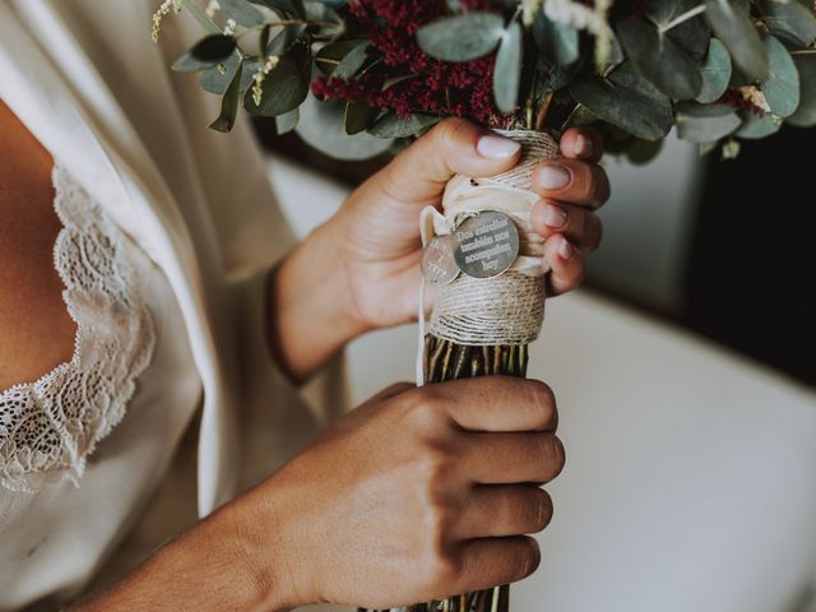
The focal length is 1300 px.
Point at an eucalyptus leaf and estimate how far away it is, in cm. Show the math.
Location: (626, 102)
Endpoints: (574, 80), (671, 123)
Span in the image = √((671 - 574)² + (123 - 80)²) = 106 px
Actual span ≈ 5.0 cm
Depth = focal length · actual span / span in the image = 1300 · 5.0 / 106 = 61.3 cm
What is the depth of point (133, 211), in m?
0.730
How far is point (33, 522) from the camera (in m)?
0.697
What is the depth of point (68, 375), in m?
0.681
